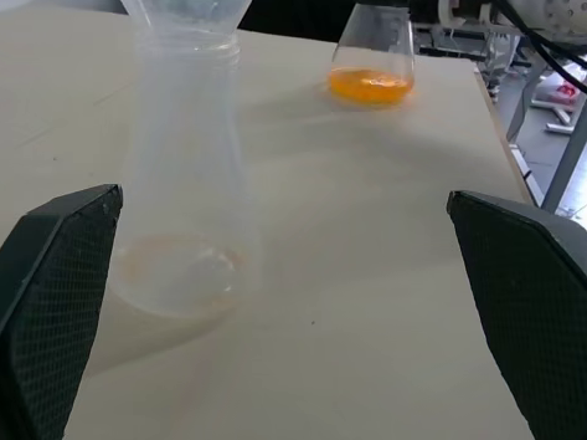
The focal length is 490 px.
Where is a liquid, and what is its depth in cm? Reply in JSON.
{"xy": [360, 85], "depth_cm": 49.6}
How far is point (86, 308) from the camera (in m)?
0.080
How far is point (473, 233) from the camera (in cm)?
9.2
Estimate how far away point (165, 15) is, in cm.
17.4
